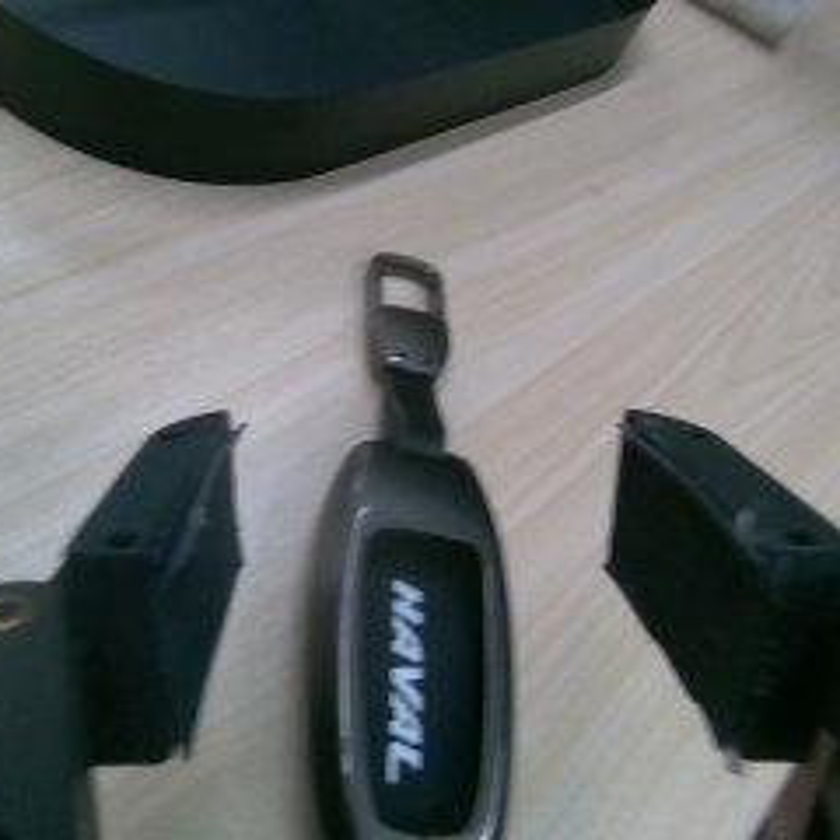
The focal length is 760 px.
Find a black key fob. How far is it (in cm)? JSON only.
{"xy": [411, 673], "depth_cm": 13.5}
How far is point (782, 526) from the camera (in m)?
0.073
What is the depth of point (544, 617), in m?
0.170
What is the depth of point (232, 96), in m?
0.185
